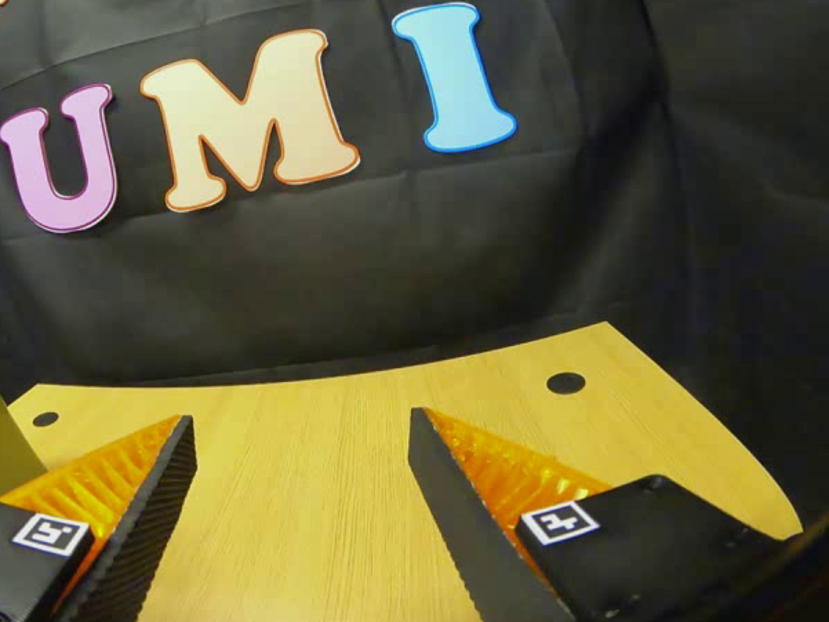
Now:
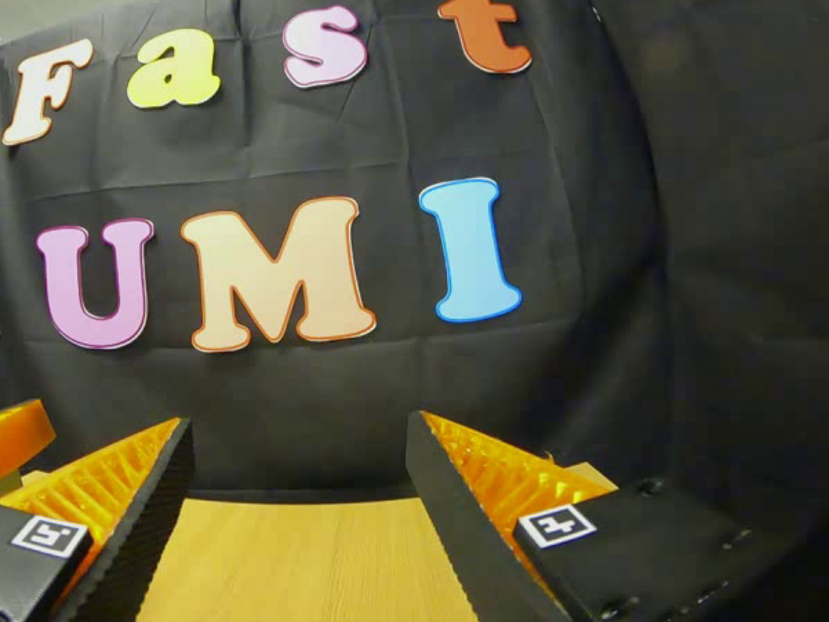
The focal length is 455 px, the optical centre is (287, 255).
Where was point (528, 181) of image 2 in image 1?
[511, 7]
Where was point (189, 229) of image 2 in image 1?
[149, 84]
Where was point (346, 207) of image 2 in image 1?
[314, 39]
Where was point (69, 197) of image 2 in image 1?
[24, 82]
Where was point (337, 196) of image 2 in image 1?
[302, 29]
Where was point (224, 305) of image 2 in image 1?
[194, 157]
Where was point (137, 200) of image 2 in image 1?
[92, 67]
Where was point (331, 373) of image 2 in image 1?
[317, 219]
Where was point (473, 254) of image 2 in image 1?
[459, 78]
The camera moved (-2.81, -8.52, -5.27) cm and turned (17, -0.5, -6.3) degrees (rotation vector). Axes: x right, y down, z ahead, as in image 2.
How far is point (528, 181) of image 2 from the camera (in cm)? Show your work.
Same point in image 1: (511, 7)
Lens distortion: too large to triangulate
Depth ~ 81.3 cm
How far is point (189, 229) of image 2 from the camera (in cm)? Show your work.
Same point in image 1: (149, 84)
Lens distortion: too large to triangulate
Depth ~ 96.8 cm
